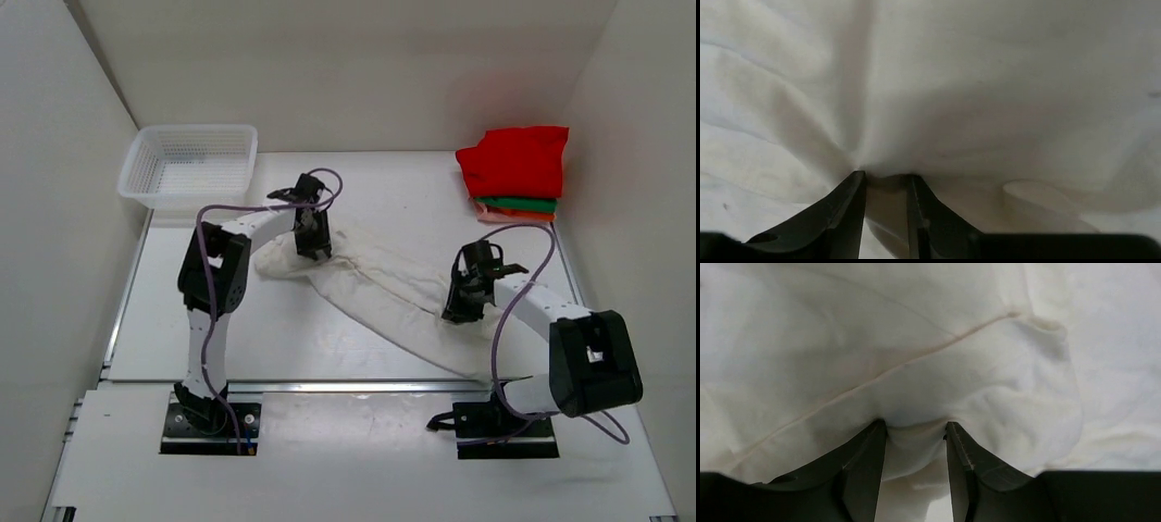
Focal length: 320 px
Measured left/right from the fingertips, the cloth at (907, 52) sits 9 millimeters to the right.
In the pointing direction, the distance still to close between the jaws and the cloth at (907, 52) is 21 millimeters.
